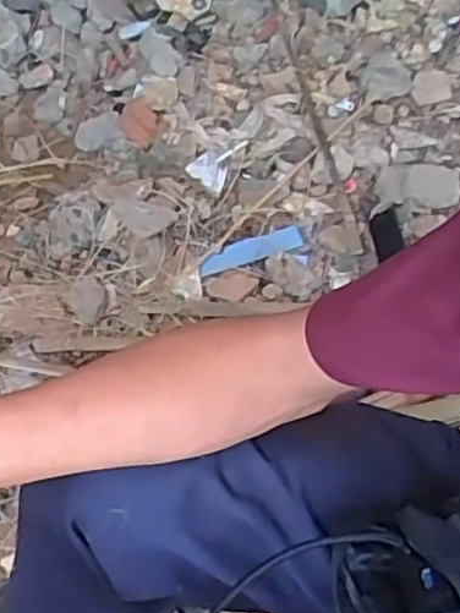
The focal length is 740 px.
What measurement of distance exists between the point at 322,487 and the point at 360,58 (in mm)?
1206

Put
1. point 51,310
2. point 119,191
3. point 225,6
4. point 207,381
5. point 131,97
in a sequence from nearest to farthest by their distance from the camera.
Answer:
point 207,381 → point 51,310 → point 119,191 → point 131,97 → point 225,6

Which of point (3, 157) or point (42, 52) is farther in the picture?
point (42, 52)

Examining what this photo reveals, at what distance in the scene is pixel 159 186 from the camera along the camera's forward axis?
1339mm

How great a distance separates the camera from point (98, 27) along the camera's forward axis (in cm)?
158.2

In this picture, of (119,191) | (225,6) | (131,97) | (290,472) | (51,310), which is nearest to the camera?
(290,472)

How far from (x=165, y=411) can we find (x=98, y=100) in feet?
3.813

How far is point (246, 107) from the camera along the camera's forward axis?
1.481 meters

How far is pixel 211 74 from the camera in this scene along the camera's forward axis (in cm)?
152.7

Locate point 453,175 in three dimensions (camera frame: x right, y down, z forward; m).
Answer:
(0.409, -0.240, 1.385)

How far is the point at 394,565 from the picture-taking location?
21.38 inches

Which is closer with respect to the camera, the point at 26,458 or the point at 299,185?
the point at 26,458

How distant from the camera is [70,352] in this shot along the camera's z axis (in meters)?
1.155

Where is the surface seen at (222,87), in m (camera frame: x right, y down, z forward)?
(-0.017, -0.447, 1.513)

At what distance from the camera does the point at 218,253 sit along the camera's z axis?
1.263 meters

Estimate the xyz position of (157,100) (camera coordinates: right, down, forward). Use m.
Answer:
(-0.145, -0.407, 1.462)

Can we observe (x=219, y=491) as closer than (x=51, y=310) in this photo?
Yes

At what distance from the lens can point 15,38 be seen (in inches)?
60.13

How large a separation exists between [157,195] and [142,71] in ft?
1.052

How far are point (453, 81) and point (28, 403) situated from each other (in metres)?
1.363

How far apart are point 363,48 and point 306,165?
370 millimetres

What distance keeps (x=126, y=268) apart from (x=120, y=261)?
0.058ft

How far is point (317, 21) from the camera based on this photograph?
5.243ft
